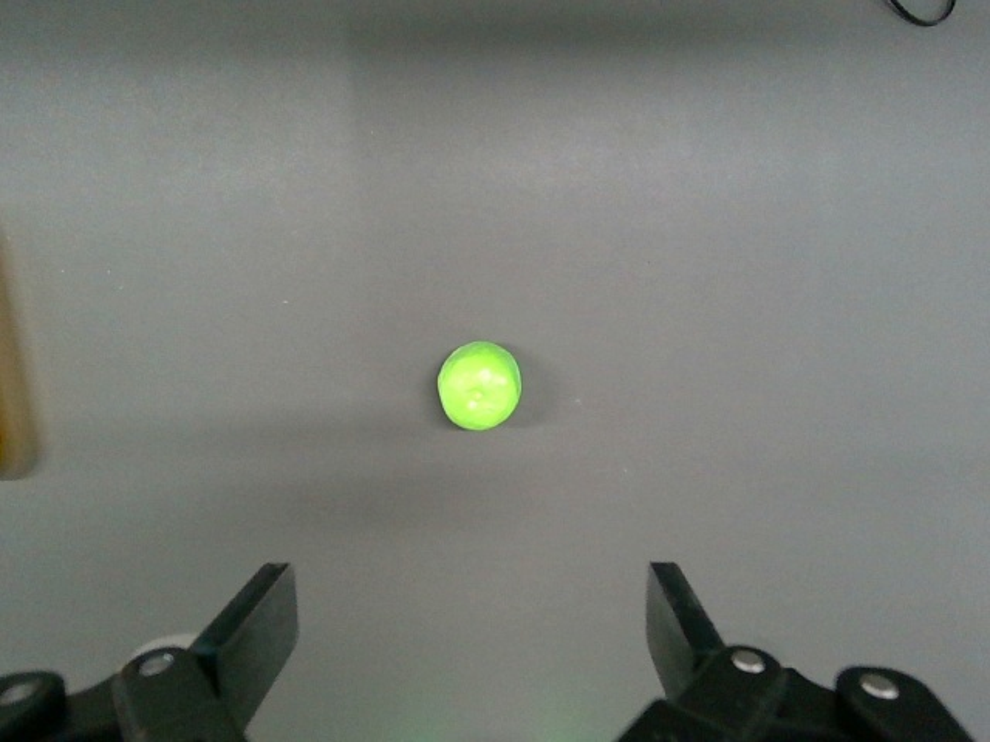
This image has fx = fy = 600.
(1) Tell me if the apple would slide into a 1 in opening without touching the sides.
Solution: No
(2) how far away is the tray from the camera in this shot
Solution: Approximately 22.7 in
